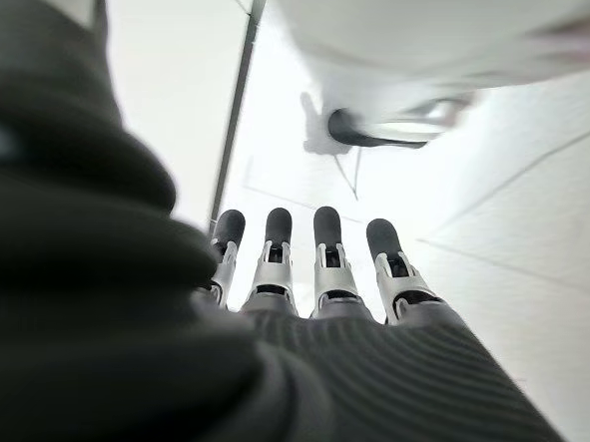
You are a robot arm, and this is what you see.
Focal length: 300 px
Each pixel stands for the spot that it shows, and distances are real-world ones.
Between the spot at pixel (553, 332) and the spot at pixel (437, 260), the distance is 21.0 cm.
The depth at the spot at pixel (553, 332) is 51.4 cm.
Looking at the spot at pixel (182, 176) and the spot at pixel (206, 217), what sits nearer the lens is the spot at pixel (182, 176).
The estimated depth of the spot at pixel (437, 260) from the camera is 55.1 cm.
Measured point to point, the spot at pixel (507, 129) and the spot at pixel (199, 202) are 53.3 cm apart.
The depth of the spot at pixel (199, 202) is 55.2 cm.
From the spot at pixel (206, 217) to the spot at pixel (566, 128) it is 62.0 cm.
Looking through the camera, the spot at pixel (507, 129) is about 49.2 cm away.
